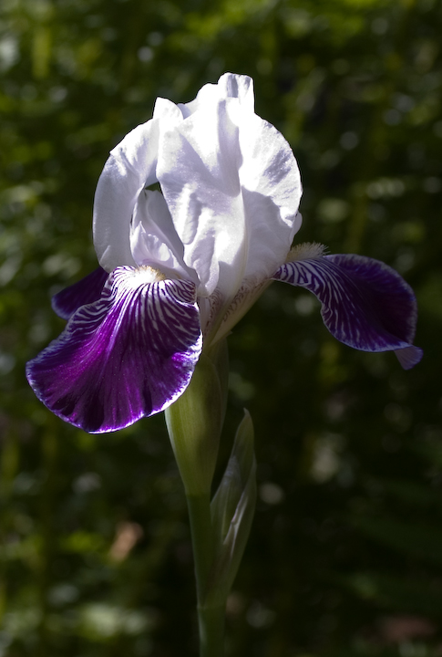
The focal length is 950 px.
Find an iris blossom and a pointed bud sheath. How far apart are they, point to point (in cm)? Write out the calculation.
Iris blossom: pixel (197, 262), depth ≈ 27.9 cm
Pointed bud sheath: pixel (233, 513), depth ≈ 29.0 cm
Difference across the image ≈ 7.6 cm
Depth difference = 29.0 - 27.9 = 1.1 cm
Total distance = √(difference across the image² + depth difference²) = √(7.6² + 1.1²) = 7.7 cm
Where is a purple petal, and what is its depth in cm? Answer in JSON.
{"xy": [121, 354], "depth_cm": 26.1}
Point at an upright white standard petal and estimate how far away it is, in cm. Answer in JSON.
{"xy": [230, 187], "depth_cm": 27.8}
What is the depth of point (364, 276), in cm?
31.1
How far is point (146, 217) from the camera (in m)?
0.296
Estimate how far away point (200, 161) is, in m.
0.274
